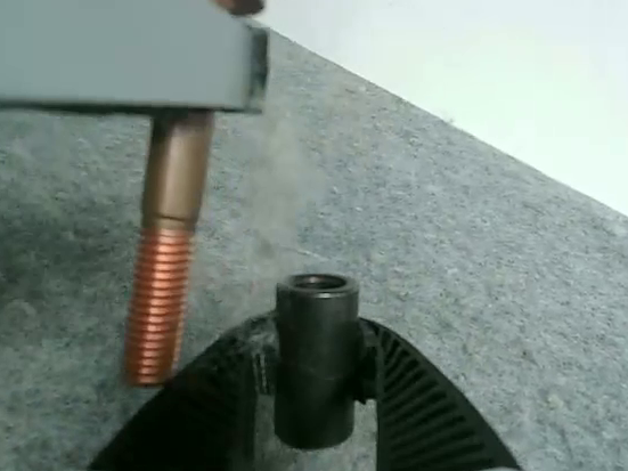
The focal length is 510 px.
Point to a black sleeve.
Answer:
(317, 356)

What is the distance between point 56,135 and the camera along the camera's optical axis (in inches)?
11.26

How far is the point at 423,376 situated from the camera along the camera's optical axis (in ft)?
0.34

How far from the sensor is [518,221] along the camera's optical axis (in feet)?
1.11

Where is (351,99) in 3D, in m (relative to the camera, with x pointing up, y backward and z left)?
(0.111, -0.417, -0.031)

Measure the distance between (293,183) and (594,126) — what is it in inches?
9.37

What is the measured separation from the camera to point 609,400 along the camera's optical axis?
9.26 inches

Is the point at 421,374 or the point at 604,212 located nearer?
the point at 421,374

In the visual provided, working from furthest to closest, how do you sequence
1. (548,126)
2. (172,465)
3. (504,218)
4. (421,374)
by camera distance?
(548,126) > (504,218) > (421,374) > (172,465)

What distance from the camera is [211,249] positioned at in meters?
0.25

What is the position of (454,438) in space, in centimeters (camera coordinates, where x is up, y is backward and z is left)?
(-3.4, -8.7, -2.4)

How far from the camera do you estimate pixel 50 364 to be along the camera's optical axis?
18.6cm

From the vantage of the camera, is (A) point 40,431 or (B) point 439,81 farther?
(B) point 439,81

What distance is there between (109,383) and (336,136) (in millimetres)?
233

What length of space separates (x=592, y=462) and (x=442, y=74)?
0.32 meters

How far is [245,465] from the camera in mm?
88

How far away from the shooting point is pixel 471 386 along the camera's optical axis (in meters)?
0.22

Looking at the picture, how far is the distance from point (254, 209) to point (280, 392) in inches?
6.77
